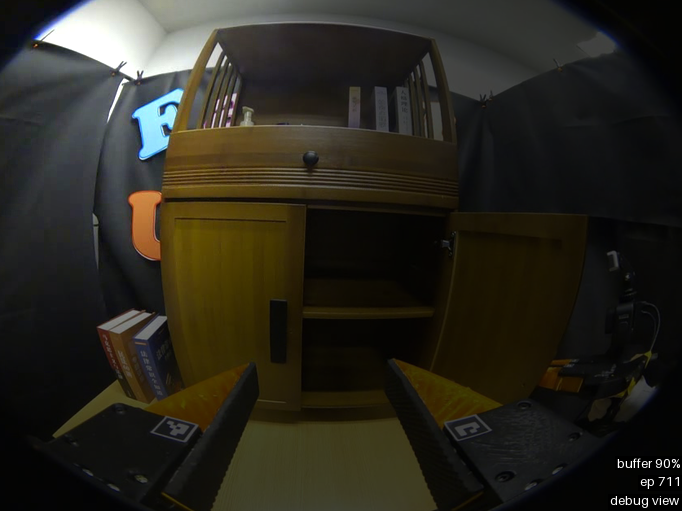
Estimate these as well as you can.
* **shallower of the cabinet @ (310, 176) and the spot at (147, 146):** The cabinet @ (310, 176).
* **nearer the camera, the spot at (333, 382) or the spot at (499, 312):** The spot at (499, 312).
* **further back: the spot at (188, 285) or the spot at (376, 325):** The spot at (376, 325).
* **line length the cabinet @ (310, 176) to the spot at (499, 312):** 370 mm.
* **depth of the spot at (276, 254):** 425 mm.
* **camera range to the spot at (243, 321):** 440 mm.
